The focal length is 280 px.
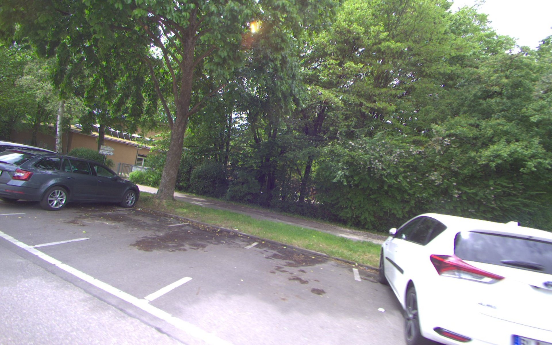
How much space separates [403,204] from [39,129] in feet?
118

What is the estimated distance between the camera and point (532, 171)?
9.55 m

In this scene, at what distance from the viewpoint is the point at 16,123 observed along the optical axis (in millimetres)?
32891

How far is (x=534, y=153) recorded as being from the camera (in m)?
9.12

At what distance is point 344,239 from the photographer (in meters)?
9.05

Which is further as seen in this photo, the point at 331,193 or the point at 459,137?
the point at 331,193

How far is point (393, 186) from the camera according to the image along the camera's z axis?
39.3ft

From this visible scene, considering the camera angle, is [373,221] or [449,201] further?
[373,221]

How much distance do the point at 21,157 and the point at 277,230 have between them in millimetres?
6904

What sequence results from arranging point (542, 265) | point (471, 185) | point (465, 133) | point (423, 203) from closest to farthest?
point (542, 265)
point (465, 133)
point (471, 185)
point (423, 203)

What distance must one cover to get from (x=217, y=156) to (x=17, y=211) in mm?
18349

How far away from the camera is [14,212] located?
670cm

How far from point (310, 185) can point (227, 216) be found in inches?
239

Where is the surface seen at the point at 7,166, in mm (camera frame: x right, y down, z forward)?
(-6350, -312, 6666)

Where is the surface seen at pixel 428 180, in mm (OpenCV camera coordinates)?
(6072, 17, 11403)

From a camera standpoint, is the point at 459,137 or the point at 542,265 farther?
the point at 459,137

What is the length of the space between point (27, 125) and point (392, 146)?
1408 inches

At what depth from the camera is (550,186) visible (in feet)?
31.5

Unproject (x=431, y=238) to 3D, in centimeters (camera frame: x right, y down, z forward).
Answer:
(172, 62, 315)

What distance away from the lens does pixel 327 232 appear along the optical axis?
10.1 m

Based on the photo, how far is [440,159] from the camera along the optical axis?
1148 centimetres

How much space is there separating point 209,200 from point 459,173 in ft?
39.7

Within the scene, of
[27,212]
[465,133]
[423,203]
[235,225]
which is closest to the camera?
[27,212]
